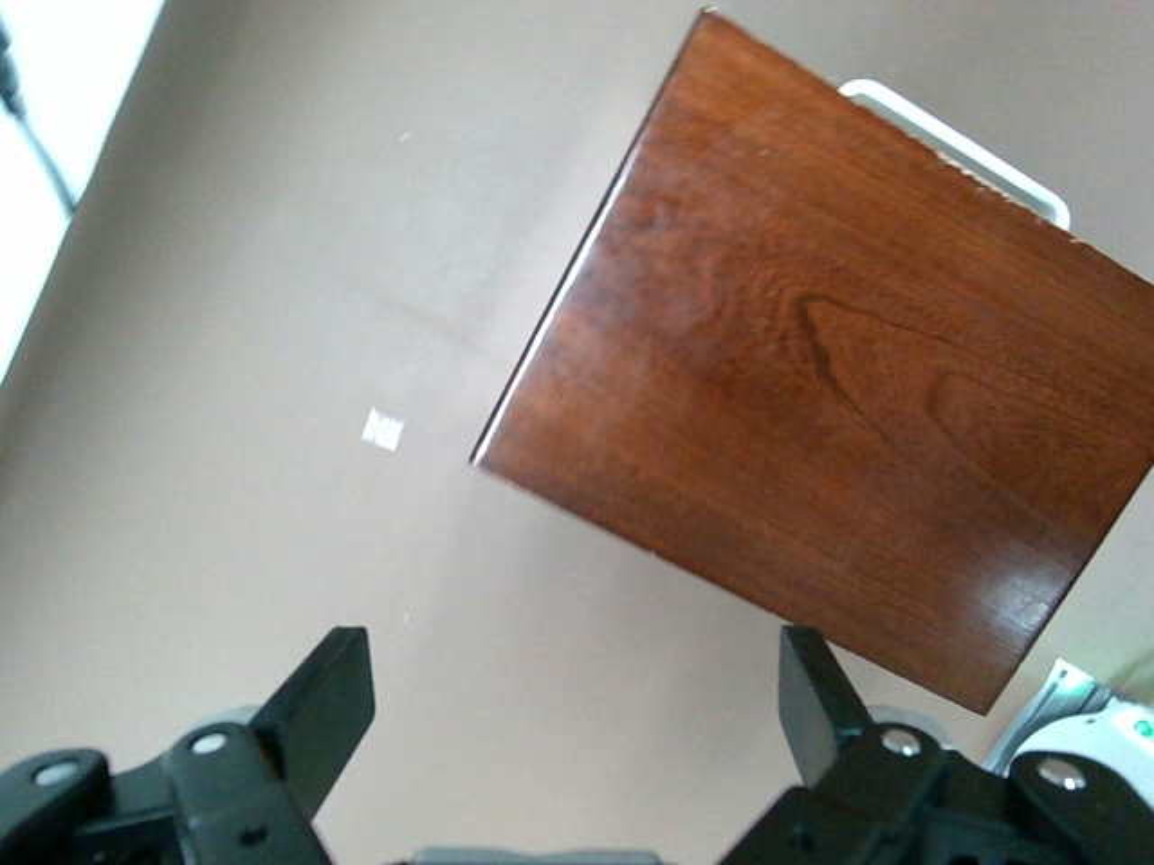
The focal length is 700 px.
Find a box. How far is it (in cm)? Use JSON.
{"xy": [812, 397], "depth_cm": 37.3}
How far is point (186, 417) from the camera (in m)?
0.57
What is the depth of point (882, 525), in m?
0.39
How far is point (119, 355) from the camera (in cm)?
55.8
